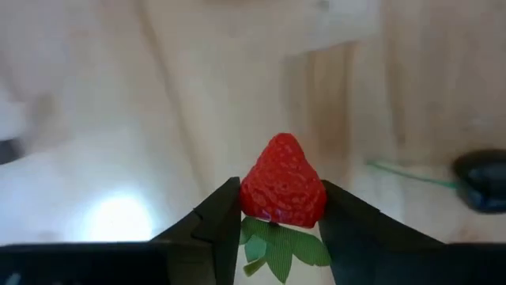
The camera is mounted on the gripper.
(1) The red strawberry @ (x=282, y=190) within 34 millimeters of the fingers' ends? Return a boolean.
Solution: true
